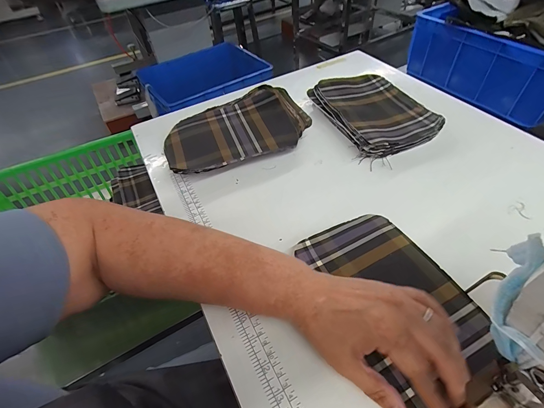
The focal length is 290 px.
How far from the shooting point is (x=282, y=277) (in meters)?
0.260

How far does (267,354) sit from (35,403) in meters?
0.168

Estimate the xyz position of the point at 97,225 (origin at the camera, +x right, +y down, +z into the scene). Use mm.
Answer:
(-154, 19, 256)

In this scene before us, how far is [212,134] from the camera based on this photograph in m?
0.470

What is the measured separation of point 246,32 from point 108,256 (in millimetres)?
2678

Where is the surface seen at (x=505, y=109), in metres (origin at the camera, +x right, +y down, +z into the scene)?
(0.720, -0.290, 0.898)

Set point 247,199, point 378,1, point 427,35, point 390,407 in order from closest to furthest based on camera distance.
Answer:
1. point 390,407
2. point 247,199
3. point 427,35
4. point 378,1

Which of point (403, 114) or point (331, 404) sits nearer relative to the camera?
point (331, 404)

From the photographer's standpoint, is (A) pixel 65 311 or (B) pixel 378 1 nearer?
(A) pixel 65 311

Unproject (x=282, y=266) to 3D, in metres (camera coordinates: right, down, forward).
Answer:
(0.010, 0.058, 0.268)

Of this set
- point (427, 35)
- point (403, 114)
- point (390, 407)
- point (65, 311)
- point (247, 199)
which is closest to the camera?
point (390, 407)

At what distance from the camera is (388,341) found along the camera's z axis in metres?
0.217

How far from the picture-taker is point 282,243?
1.152 feet

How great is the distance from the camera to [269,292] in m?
0.254

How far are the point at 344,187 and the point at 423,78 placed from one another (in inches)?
37.02

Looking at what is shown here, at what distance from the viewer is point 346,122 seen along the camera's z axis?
45.8cm

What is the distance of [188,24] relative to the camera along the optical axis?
163.4 cm

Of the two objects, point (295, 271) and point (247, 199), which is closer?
point (295, 271)

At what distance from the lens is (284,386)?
25.2 centimetres

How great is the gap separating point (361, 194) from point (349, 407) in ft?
0.803

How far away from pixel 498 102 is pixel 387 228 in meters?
0.867

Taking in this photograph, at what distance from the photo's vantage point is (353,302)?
0.787ft

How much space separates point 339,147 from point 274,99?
0.460 feet
